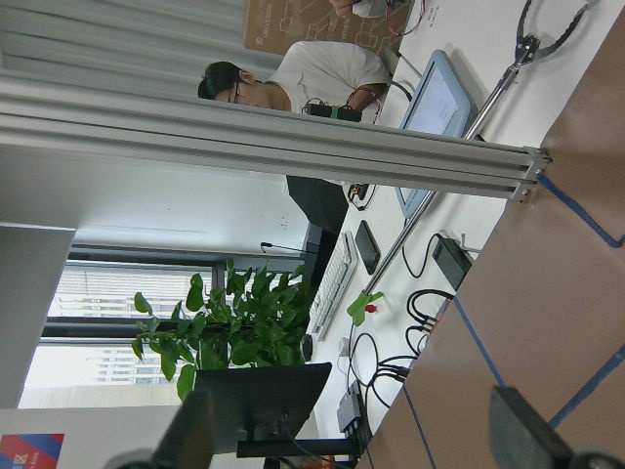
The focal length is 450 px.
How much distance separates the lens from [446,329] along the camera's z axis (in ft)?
2.40

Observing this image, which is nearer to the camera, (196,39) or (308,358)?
(308,358)

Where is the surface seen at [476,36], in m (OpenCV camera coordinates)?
(0.298, -0.365, 0.836)

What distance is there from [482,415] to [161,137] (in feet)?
1.82

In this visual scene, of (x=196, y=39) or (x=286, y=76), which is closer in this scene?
(x=286, y=76)

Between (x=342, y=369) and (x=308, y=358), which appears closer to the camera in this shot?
(x=342, y=369)

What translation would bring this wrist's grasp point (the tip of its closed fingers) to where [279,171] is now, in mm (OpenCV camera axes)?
(-49, -124, 322)

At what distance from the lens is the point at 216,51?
3118 millimetres

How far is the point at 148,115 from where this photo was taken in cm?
43.0

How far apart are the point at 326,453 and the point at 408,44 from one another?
3.435ft

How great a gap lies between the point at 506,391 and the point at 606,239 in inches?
16.16

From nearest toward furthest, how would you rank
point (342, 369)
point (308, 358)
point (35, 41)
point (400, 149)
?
point (400, 149)
point (342, 369)
point (308, 358)
point (35, 41)

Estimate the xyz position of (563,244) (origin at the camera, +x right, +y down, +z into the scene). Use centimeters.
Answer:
(28.5, 1.2, 51.9)

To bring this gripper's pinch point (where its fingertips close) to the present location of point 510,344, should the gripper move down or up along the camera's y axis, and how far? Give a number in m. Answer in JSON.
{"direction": "down", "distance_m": 0.086}

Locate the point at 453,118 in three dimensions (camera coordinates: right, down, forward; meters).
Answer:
(0.253, -0.211, 0.827)

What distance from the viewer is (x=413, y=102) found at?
986mm

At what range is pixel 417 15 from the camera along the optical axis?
3.490 ft

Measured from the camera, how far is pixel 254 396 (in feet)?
3.54

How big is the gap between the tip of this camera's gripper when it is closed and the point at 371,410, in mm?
1060

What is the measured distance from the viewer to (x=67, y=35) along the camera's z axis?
292.2 centimetres

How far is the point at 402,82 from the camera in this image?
1.12m

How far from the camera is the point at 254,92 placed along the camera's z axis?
1.46 metres

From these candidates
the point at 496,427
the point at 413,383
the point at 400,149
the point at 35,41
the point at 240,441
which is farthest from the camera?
the point at 35,41

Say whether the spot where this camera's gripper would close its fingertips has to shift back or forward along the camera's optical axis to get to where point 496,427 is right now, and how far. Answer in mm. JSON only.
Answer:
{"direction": "back", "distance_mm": 21}

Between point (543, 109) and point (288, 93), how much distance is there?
97.8cm

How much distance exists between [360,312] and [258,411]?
35.9 cm

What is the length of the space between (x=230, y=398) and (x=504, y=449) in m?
1.01
